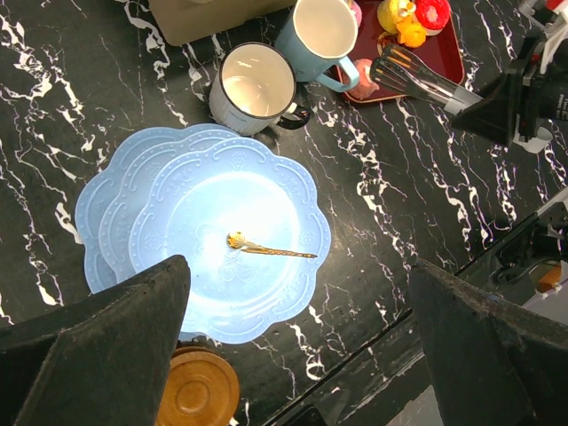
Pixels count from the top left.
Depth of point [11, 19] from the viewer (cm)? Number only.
44.3
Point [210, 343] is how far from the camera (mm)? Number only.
495
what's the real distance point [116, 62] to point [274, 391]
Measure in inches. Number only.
18.5
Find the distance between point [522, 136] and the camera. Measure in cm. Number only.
42.1
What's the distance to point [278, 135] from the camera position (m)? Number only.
0.539
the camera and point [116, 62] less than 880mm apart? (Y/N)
Y
